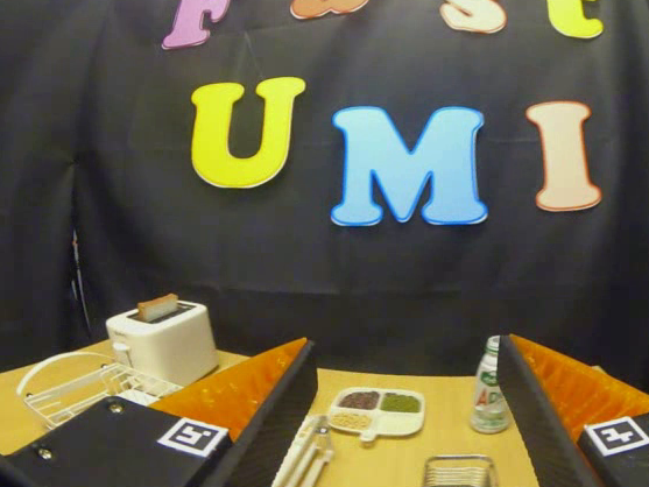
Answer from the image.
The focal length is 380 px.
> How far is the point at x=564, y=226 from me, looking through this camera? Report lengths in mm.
778 mm
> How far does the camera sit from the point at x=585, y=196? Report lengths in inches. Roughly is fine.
30 in
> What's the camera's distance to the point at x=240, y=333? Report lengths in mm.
950 mm
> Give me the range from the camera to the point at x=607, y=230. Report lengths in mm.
746 mm
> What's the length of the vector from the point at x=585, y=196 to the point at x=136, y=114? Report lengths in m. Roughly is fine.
1.29 m
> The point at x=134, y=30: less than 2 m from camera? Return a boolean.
true
